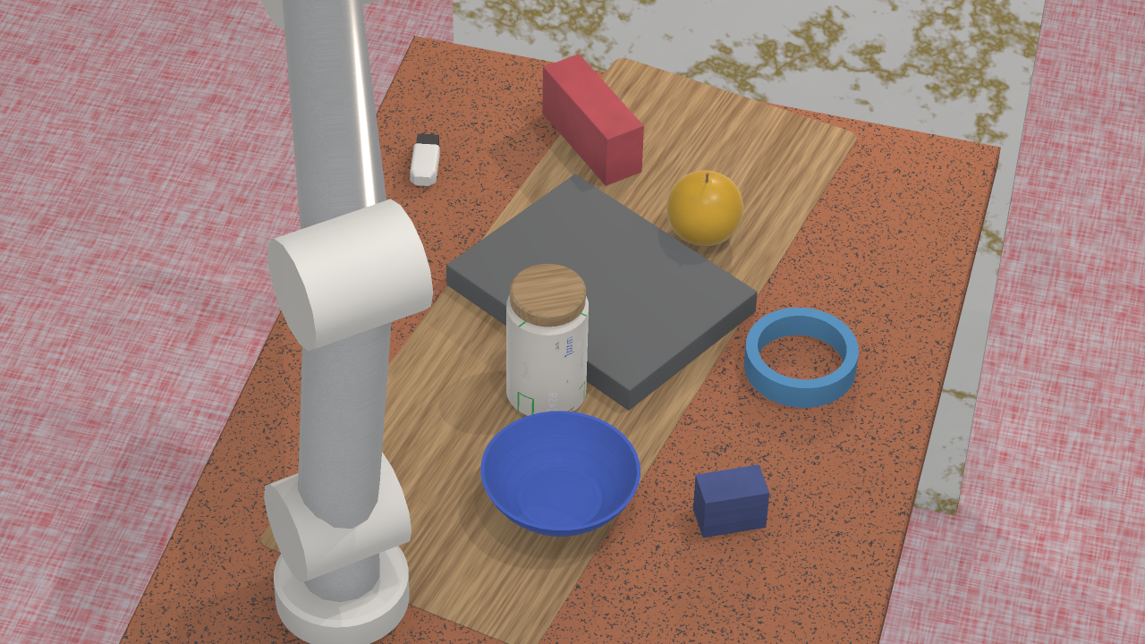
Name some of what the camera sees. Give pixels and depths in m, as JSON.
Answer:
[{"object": "box", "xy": [624, 279], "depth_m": 2.502}, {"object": "block", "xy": [731, 501], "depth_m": 2.307}]

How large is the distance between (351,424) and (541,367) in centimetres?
34.0

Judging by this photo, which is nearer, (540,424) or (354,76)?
(354,76)

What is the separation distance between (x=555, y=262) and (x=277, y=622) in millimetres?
440

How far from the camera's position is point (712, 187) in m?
2.533

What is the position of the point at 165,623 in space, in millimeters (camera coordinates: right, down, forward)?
(-320, 237, 2260)

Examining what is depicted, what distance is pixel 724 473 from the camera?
2.324 meters

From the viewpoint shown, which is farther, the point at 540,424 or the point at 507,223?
the point at 507,223

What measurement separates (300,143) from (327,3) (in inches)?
6.91

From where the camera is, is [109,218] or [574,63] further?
[109,218]

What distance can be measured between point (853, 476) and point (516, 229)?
1.269 feet

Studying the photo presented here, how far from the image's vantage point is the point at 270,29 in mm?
3862

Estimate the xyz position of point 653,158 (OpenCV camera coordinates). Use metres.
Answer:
(0.075, -0.150, 2.651)

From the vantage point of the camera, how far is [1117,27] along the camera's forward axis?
389.9 centimetres

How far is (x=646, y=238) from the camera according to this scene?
2.538 m

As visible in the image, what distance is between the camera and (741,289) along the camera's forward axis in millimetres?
2496

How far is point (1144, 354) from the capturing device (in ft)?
11.366

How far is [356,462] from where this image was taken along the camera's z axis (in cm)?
209.7
